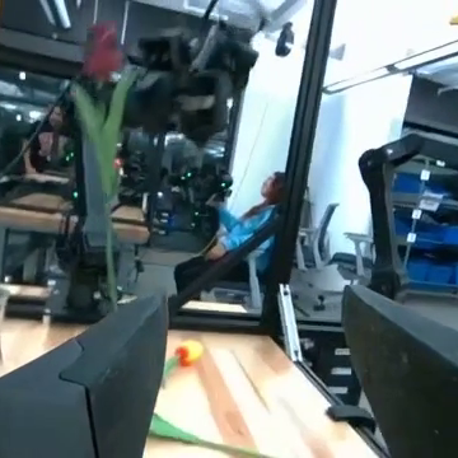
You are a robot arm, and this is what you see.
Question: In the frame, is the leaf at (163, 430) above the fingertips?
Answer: no

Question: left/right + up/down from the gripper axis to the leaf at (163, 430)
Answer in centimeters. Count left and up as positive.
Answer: 7.6, -30.8

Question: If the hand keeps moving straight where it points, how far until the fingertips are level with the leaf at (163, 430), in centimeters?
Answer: 25.8

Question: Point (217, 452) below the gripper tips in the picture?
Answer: yes

